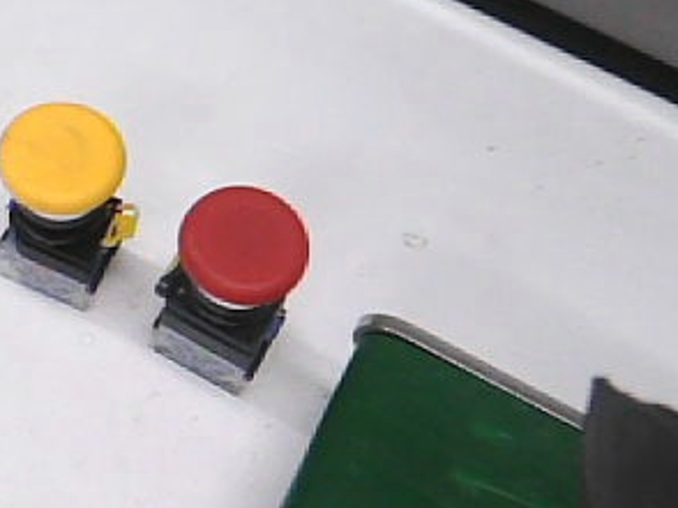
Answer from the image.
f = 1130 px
If the camera were centred on the red button at (245, 245) and should pan to centre the yellow button at (61, 155), which pan direction would be an error, right or left?
[A] left
[B] right
=> [B] right
From the camera's view, the red button at (245, 245) is not on which side of the yellow button at (61, 155): left or right?
[A] right
[B] left
=> [B] left
